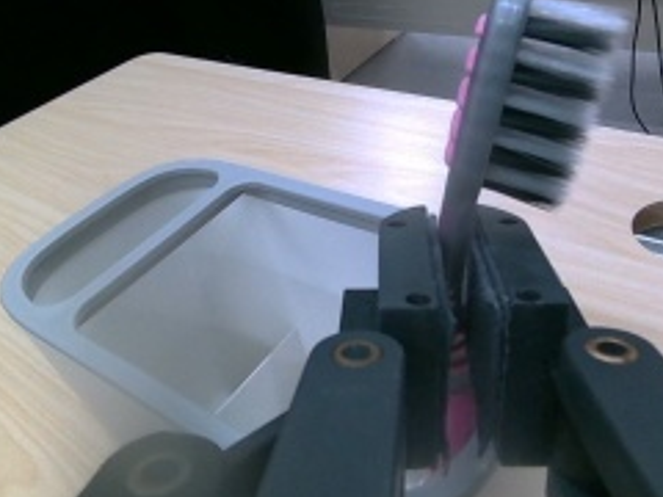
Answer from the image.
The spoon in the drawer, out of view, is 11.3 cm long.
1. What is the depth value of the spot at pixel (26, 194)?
around 46.2 cm
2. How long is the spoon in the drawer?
11.3 cm
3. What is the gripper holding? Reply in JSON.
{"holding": "toothbrush"}
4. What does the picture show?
A robot gripper holds a pink and grey toothbrush near a grey and white container on a light wooden table.
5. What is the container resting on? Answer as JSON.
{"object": "container", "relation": "on", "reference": "wooden table"}
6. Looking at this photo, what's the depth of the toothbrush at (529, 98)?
around 8.7 cm
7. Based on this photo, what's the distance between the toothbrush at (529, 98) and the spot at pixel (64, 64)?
around 142.2 cm
